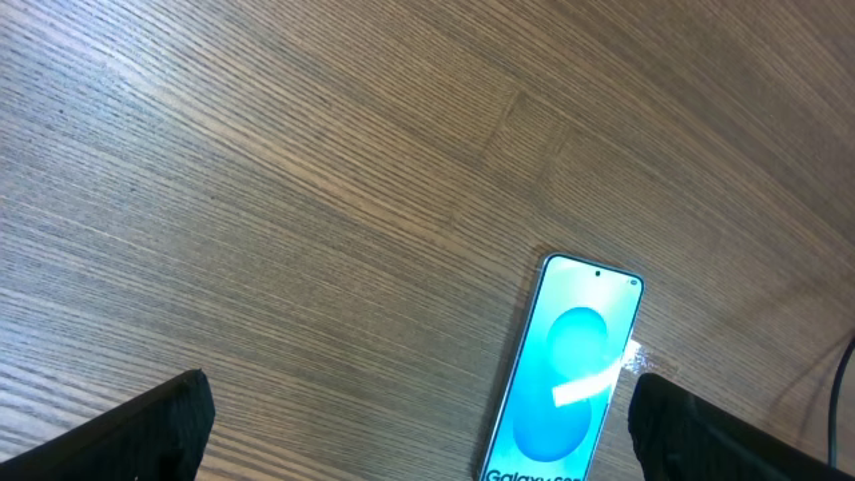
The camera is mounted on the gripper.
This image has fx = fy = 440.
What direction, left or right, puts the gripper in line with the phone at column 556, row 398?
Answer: Easy: right.
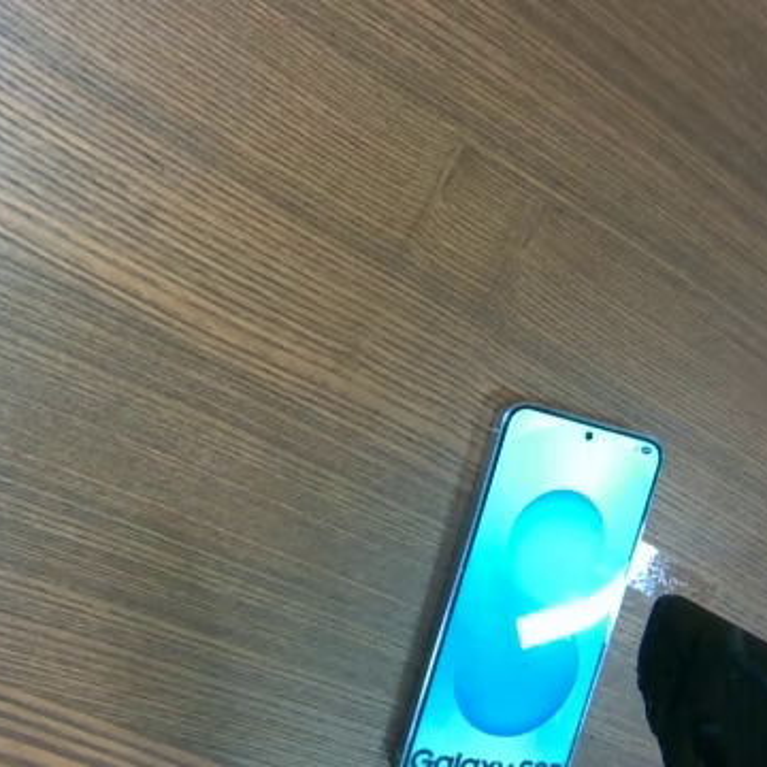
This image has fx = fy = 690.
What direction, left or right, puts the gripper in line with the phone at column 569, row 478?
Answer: Easy: right.
